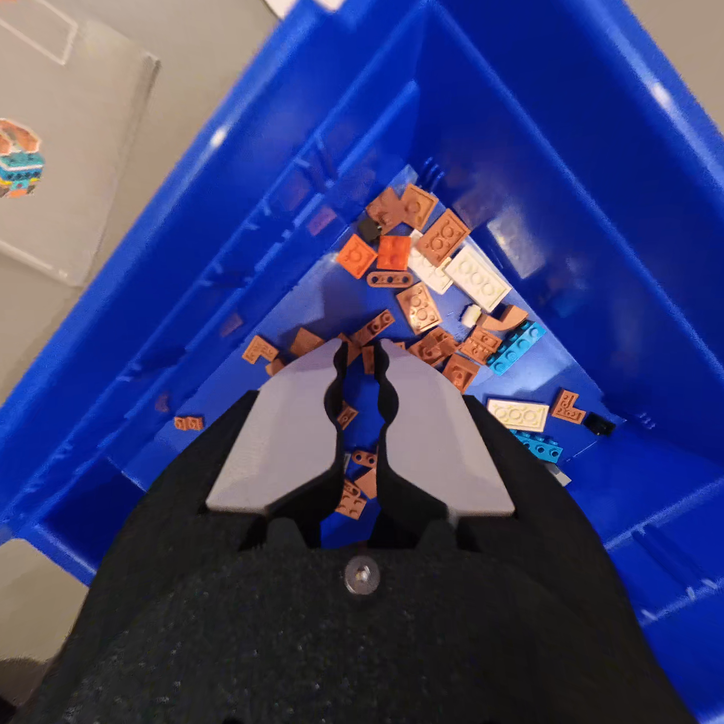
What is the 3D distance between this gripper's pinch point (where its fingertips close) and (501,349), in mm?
75

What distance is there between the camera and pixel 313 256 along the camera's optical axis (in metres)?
0.15

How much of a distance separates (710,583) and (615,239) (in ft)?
0.41

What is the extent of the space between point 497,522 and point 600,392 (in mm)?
149

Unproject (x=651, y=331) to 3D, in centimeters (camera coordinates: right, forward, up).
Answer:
(9.6, 10.1, 1.0)

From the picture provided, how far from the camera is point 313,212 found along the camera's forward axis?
0.376 ft

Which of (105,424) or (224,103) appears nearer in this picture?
(224,103)

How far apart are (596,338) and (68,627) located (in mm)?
437

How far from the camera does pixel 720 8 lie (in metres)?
0.13

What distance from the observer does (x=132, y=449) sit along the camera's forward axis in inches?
7.28

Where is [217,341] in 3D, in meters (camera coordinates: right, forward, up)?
(-0.071, 0.149, 0.010)

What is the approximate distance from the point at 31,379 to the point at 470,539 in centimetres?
11.4

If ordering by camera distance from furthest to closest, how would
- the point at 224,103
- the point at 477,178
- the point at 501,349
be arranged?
the point at 501,349, the point at 477,178, the point at 224,103

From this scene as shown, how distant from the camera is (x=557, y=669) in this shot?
4.1 cm

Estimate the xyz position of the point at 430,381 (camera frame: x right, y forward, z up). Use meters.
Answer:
(0.023, 0.101, -0.007)

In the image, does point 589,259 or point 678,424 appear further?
point 678,424

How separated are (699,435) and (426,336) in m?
0.12

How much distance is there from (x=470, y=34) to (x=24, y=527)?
0.893ft

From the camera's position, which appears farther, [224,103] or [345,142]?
[345,142]

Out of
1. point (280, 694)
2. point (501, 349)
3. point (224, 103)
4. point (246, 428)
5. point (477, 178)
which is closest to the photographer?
point (280, 694)

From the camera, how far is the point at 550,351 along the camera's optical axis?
0.17m

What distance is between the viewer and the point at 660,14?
0.13m

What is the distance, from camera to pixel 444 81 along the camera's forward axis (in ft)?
0.30

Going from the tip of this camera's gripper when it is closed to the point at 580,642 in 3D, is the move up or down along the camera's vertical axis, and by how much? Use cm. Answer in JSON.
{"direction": "down", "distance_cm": 4.9}

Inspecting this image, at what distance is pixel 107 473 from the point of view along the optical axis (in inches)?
7.26

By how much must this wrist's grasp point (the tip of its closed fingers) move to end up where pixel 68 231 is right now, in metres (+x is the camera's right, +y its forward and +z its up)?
(-0.163, 0.025, 0.064)

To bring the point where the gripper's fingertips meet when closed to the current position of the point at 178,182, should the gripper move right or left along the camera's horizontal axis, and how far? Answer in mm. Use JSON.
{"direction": "left", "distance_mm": 39}
